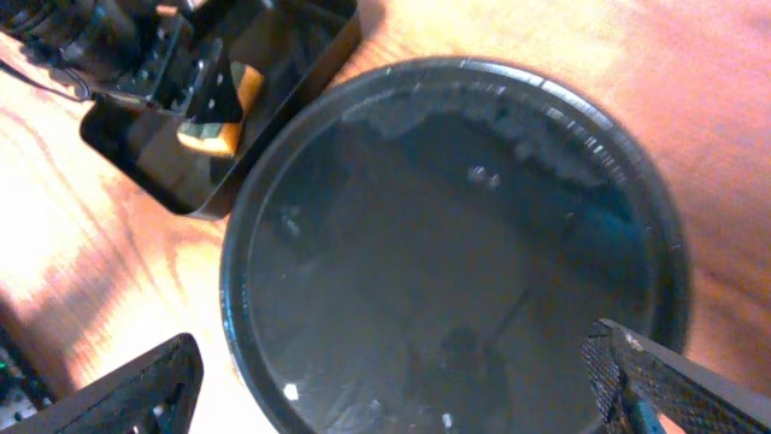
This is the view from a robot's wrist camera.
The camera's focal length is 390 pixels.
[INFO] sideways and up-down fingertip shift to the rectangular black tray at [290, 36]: 11 centimeters to the left; 7 centimeters up
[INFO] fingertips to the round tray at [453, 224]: 25 centimeters
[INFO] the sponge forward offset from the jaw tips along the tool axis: 29 centimeters
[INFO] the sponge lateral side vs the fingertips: left
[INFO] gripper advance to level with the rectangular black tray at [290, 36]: 41 centimeters
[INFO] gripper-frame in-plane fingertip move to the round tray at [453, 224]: 6 centimeters to the right; 7 centimeters down
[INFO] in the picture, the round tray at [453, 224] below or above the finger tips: above
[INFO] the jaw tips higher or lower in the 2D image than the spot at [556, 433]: higher
